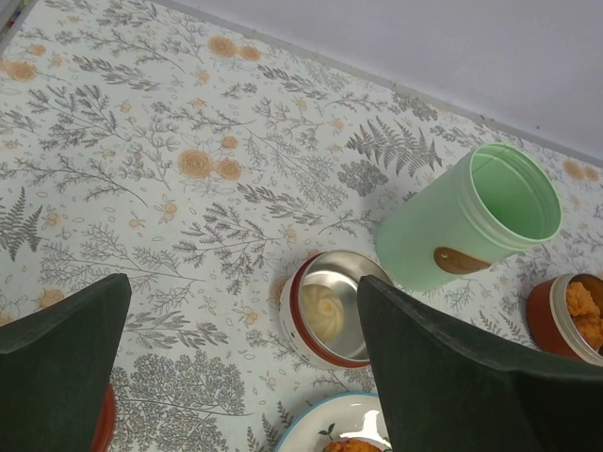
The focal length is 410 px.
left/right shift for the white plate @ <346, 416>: 3.7 inches to the right
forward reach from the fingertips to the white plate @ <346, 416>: 1.2 inches
